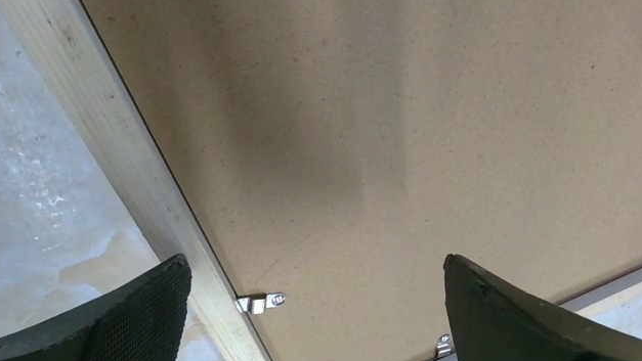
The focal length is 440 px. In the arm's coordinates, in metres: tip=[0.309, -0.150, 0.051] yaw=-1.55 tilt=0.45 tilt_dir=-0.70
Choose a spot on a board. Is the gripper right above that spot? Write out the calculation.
Board: pixel (404, 115)
Spot straight below the gripper: (291, 215)
Error right in the image: about 0.046 m
Error up in the image: about 0.038 m
Image right, in the arm's axes = (cos(yaw), sin(yaw)) = (cos(-1.55), sin(-1.55)) = (0.021, -1.000)
Image up, in the arm's axes = (-sin(yaw), cos(yaw)) = (1.000, 0.021)
Move = error right * image right + error up * image up = 0.046 * (0.021, -1.000) + 0.038 * (1.000, 0.021) = (0.039, -0.045) m
New position = tip + move = (0.309, -0.150) + (0.039, -0.045) = (0.348, -0.195) m
Length of the move = sqrt(0.039^2 + (-0.045)^2) = 0.060 m
Lined up (within 0.02 m)? 0.060 >= 0.02, so no
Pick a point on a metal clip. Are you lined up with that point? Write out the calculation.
Metal clip: pixel (251, 304)
Spot straight below the gripper: (291, 215)
Error right in the image: about -0.019 m
Error up in the image: about -0.043 m
Image right, in the arm's axes = (cos(yaw), sin(yaw)) = (cos(-1.55), sin(-1.55)) = (0.021, -1.000)
Image up, in the arm's axes = (-sin(yaw), cos(yaw)) = (1.000, 0.021)
Move = error right * image right + error up * image up = -0.019 * (0.021, -1.000) + (-0.043) * (1.000, 0.021) = (-0.043, 0.018) m
New position = tip + move = (0.309, -0.150) + (-0.043, 0.018) = (0.266, -0.132) m
Length of the move = sqrt((-0.043)^2 + 0.018^2) = 0.047 m
Lined up (within 0.02 m)? 0.047 >= 0.02, so no
